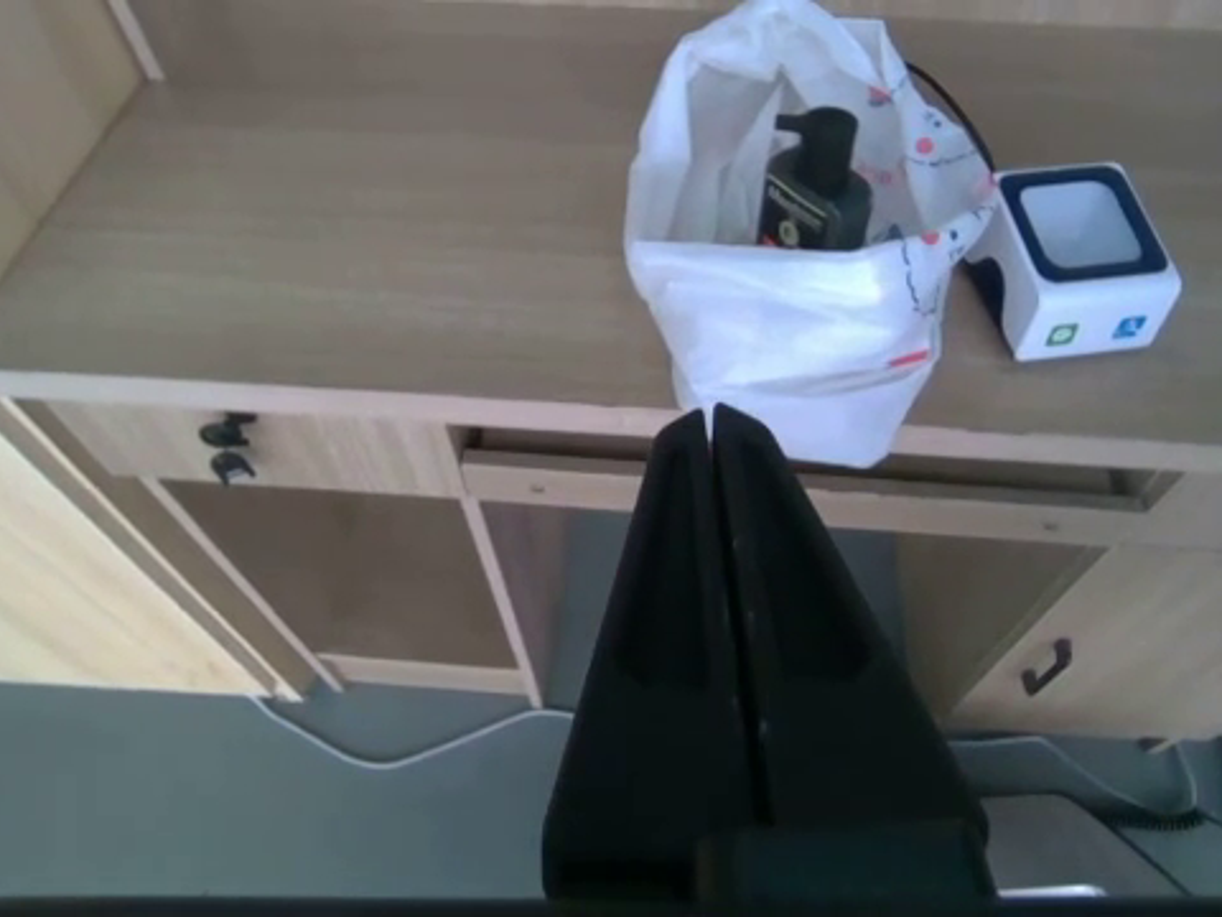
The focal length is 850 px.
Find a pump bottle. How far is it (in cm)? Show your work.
Position in the image: (813, 187)
Endpoints: (767, 178), (864, 178)
Apparent size = 864 − 767 = 97 px
Physical size ≈ 5.5 cm
Distance = focal length × physical size / apparent size = 850 × 5.5 / 97 = 48.2 cm
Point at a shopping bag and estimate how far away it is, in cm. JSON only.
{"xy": [793, 281], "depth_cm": 44.2}
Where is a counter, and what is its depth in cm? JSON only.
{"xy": [322, 230], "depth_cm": 61.2}
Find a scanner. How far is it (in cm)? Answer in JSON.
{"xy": [1078, 255], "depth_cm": 51.5}
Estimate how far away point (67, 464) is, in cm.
66.2
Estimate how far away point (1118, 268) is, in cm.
50.9
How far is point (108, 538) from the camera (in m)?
0.734
